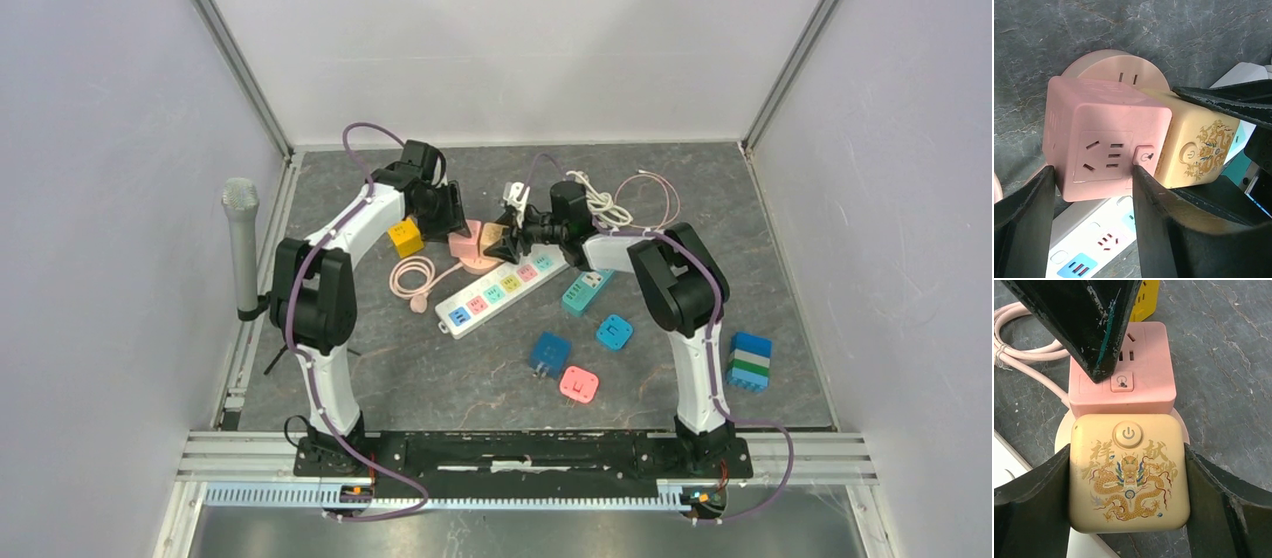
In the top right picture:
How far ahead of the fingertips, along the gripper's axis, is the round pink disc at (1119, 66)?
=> About 0.077 meters
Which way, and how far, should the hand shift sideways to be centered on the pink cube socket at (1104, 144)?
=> Right by 0.007 meters
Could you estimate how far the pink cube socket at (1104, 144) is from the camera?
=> About 0.133 meters
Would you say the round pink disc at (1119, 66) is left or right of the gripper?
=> Right
